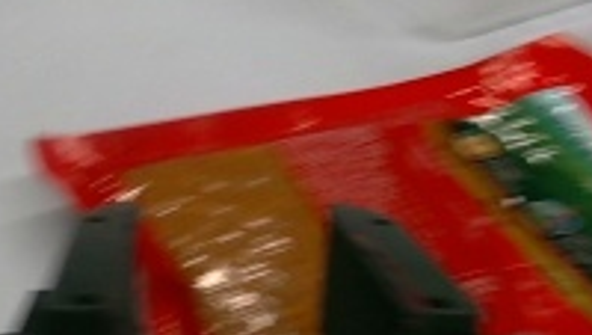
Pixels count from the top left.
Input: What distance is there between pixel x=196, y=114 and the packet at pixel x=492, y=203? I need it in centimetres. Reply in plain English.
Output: It comes to 9.7 centimeters.
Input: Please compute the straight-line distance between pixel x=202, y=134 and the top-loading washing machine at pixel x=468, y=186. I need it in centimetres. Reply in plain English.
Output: This photo doesn't show any top-loading washing machine.
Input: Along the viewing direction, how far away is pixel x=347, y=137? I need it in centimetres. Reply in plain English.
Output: The depth is 21.4 centimeters.
